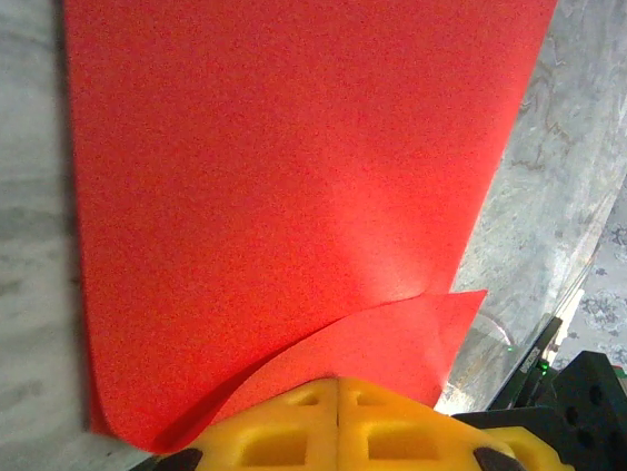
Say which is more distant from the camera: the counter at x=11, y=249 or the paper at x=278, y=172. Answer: paper
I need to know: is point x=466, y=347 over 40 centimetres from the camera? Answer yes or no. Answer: No
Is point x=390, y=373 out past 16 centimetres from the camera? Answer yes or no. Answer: No
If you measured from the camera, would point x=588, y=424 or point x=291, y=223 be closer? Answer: point x=291, y=223
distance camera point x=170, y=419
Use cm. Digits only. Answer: 6.1
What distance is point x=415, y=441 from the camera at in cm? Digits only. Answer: 7.0
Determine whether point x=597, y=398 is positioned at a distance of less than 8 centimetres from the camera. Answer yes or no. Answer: No
